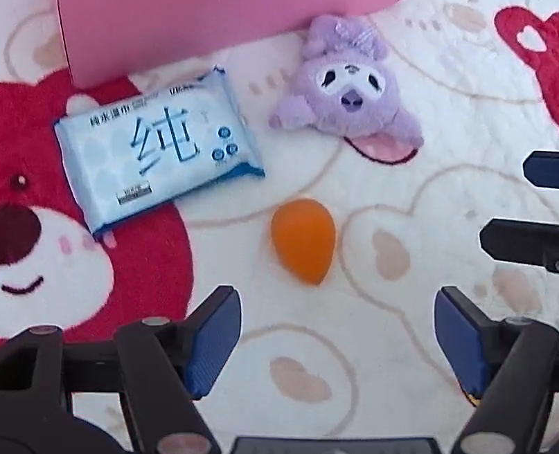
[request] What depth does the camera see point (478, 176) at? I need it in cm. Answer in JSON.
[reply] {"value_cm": 39.0}
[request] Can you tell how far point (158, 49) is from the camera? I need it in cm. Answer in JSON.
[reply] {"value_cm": 32.7}
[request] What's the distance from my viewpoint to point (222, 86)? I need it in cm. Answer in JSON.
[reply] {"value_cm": 35.0}
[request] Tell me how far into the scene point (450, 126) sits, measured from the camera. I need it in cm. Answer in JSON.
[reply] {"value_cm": 39.8}
